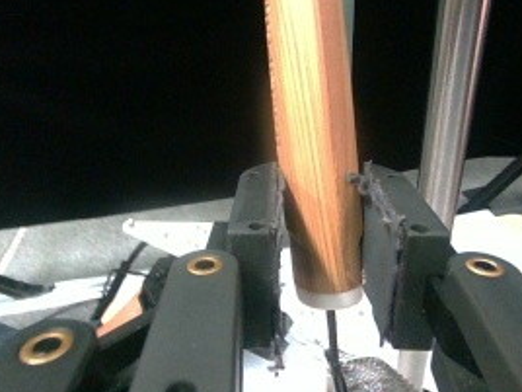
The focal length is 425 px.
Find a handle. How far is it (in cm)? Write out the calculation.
Location: (314, 113)
Edges: (275, 130), (355, 125)
Size in pixels = √((355 − 275)² + (130 − 125)²) = 80 px
Actual size ≈ 2.1 cm
Depth = focal length × actual size / size in pixels = 425 × 2.1 / 80 = 11.2 cm
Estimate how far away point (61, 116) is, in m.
1.172
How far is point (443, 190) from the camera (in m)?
0.180
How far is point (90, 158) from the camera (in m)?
1.264
